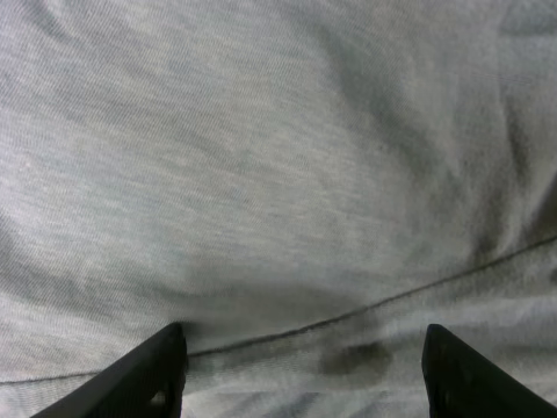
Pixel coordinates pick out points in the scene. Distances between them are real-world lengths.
How far are pixel <86, 272> and pixel <64, 36> from each other? Roughly is fine. -> 2 in.
Is pixel <64, 36> nearer than 5 in to the camera or not? Yes or no? -> Yes.
Can you tell how far pixel <86, 272> is from the camera? Roughly is fine. -> 4 in.
I want to know how far pixel <397, 182> is from the camera. Roughly is fine. -> 4 in.
What's the depth to pixel <142, 113>? Roughly is fine. -> 4 in.
What's the depth to pixel <380, 138>? Roughly is fine. -> 4 in.
How far do you reckon pixel <397, 182> is from pixel <44, 128>? Roughly is fine. -> 3 in.
Give me the depth of pixel <44, 128>. Roughly is fine. -> 4 in.
